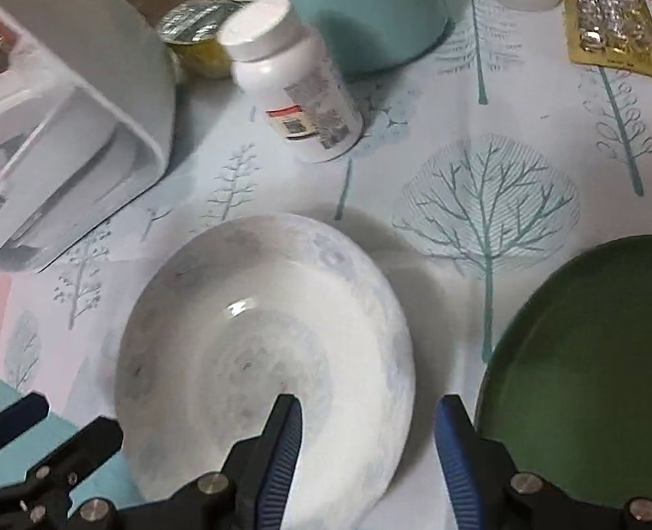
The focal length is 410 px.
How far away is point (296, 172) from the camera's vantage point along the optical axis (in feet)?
0.84

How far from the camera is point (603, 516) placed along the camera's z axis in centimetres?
5.8

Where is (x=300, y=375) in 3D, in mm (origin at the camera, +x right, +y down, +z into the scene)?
(-14, 57, 208)

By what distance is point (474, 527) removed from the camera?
0.07 m

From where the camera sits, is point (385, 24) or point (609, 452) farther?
point (385, 24)

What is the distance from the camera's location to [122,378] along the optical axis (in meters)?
0.22

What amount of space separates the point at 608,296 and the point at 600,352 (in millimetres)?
26

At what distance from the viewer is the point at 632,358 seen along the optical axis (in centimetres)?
14.3

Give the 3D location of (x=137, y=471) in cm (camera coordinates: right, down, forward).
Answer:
(-11.0, 11.3, 19.3)

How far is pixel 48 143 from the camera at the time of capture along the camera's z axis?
0.720 ft

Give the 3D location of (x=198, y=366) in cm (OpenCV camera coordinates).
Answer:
(-7.9, 6.0, 23.5)

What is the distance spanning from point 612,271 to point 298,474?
18.2cm

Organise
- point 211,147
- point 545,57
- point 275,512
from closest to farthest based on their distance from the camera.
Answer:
point 275,512 → point 545,57 → point 211,147

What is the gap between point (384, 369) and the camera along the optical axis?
189 mm

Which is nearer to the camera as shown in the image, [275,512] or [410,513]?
[275,512]

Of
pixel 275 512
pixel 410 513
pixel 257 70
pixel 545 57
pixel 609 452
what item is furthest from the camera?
pixel 545 57

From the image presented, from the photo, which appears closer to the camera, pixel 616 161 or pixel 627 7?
pixel 616 161

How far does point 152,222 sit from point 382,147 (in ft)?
0.59

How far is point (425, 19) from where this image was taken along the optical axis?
230mm

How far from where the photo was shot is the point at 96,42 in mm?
215

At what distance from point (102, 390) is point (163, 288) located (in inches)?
4.22

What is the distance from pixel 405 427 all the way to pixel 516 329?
63 millimetres

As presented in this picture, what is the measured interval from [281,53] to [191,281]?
13.8 centimetres
